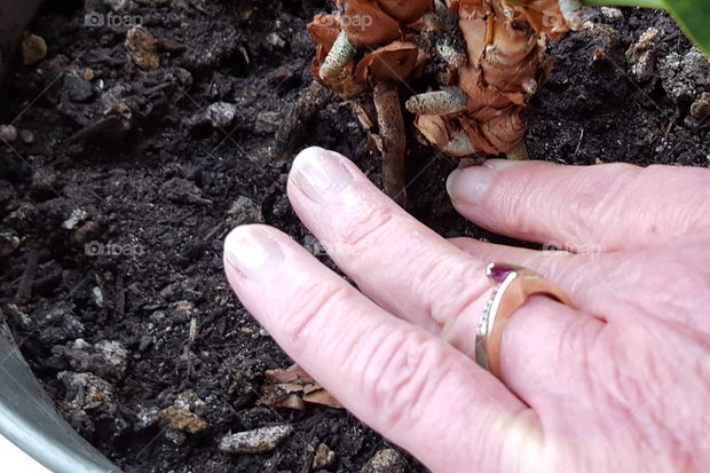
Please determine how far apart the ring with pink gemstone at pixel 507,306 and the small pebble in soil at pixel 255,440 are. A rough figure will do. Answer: 7cm
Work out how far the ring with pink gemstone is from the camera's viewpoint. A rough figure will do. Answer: 26cm
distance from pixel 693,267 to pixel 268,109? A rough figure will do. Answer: 12cm
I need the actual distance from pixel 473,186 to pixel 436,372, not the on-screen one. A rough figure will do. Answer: 7cm
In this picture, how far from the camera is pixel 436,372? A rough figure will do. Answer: 25cm
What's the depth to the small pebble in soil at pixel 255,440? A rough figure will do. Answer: 29cm
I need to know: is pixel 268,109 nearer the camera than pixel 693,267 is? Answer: no
